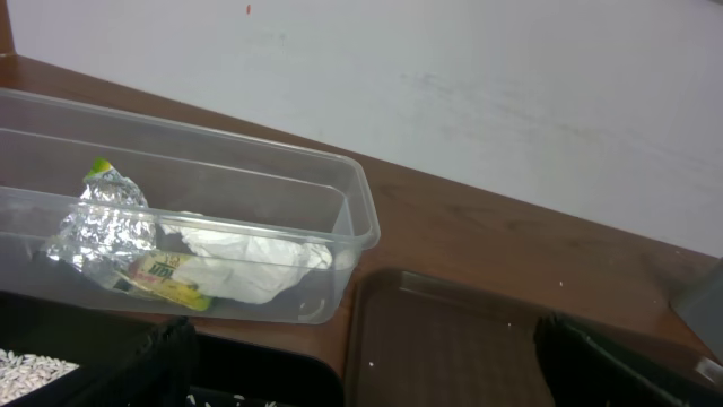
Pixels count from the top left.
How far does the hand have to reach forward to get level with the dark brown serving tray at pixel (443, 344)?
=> Roughly 16.1 cm.
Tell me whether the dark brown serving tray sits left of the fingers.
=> No.
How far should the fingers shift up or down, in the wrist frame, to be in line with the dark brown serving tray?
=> Down 17.7 cm.
